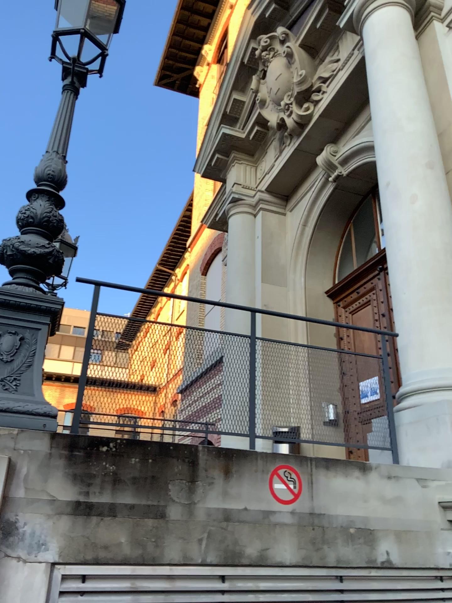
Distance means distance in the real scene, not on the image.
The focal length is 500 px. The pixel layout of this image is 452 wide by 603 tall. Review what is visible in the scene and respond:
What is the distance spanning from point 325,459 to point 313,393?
59 cm

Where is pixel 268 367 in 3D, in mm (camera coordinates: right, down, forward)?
(292, 487, 3350)

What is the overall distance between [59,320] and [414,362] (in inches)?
103

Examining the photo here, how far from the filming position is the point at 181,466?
8.20ft

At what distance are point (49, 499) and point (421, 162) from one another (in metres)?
3.92

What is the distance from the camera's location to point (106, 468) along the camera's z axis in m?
2.37

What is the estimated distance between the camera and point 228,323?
11.1 ft

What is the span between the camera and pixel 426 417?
352 centimetres

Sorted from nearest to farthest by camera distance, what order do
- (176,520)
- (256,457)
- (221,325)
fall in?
(176,520), (256,457), (221,325)

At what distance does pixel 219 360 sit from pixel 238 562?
3.99 feet

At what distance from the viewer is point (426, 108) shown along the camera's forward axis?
15.4 ft

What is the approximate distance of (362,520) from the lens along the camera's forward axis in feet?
8.93

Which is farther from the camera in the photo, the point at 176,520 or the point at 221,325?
the point at 221,325

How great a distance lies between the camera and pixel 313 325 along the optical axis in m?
3.56

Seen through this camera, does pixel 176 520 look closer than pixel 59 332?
Yes

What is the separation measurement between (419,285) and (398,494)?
5.73 feet

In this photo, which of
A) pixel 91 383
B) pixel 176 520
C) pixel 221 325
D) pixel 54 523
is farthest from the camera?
pixel 221 325

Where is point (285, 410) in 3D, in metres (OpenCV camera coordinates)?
(0.40, 0.76, 3.29)

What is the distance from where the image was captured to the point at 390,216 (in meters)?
4.45

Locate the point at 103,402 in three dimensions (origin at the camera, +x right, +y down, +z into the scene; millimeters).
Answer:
(-710, 629, 2908)

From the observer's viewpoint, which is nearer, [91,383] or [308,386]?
[91,383]

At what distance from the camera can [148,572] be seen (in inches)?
90.4

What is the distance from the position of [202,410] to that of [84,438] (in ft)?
2.95
